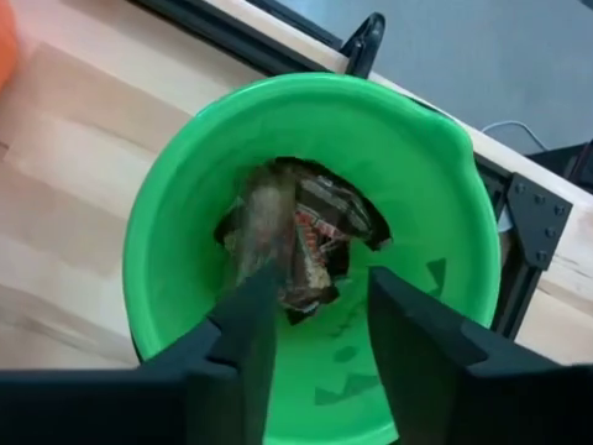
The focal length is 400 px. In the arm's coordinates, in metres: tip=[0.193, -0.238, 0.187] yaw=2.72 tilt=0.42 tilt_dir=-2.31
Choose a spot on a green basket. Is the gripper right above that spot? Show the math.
Green basket: pixel (332, 119)
Spot straight below the gripper: (272, 253)
Gap right in the image: about 0.020 m
Gap up in the image: about 0.072 m
Image right, in the arm's axes = (cos(yaw), sin(yaw)) = (cos(2.72), sin(2.72)) = (-0.912, 0.409)
Image up, in the arm's axes = (-sin(yaw), cos(yaw)) = (-0.409, -0.912)
Move = gap right * image right + gap up * image up = 0.020 * (-0.912, 0.409) + 0.072 * (-0.409, -0.912) = (-0.048, -0.057) m
New position = tip + move = (0.193, -0.238) + (-0.048, -0.057) = (0.145, -0.295) m
Distance to move = sqrt((-0.048)^2 + (-0.057)^2) = 0.075 m
Lined up (within 0.02 m)? 0.075 >= 0.02, so no
